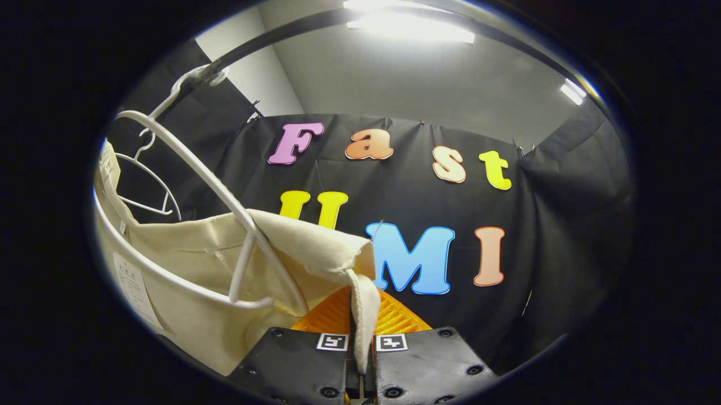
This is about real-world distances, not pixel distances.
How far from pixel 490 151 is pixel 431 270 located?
0.83 m

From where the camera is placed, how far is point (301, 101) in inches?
87.03

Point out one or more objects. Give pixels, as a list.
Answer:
- cream shirt [203,253]
- white hanger [231,200]

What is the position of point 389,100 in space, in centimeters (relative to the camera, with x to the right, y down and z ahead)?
(34.3, -154.2, 191.4)

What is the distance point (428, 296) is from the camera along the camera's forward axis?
1.781ft

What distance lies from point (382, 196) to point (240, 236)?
0.61 metres

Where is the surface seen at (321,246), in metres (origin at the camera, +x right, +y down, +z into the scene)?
(-0.027, 0.030, 0.113)

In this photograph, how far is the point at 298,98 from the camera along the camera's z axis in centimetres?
214.2

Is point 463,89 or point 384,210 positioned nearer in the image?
point 384,210

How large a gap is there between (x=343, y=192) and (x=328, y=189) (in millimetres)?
69

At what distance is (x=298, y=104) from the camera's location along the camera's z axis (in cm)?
221.1

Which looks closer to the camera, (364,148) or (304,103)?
(364,148)

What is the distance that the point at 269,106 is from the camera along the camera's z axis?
69.60 inches

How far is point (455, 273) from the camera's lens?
56.8 cm

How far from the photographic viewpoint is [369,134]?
86.7cm

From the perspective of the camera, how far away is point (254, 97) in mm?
1466

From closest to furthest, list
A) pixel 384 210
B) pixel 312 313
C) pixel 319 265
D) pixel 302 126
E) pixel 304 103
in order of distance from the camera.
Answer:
pixel 312 313 → pixel 319 265 → pixel 384 210 → pixel 302 126 → pixel 304 103

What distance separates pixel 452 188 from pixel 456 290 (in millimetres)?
485
